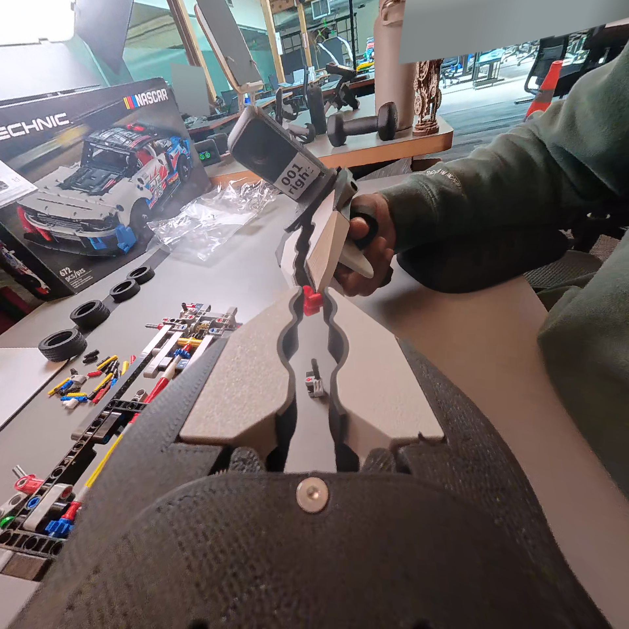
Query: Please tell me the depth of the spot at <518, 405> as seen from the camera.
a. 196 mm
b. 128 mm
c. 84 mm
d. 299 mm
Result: a
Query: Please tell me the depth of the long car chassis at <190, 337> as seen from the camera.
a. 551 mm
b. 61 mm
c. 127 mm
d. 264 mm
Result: d
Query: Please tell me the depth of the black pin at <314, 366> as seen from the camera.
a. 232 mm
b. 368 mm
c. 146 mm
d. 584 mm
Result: a
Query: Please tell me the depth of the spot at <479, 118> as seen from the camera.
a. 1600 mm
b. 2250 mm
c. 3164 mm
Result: c
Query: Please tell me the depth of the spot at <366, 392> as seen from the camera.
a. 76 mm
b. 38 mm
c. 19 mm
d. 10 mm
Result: a
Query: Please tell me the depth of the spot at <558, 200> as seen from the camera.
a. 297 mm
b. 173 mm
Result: a
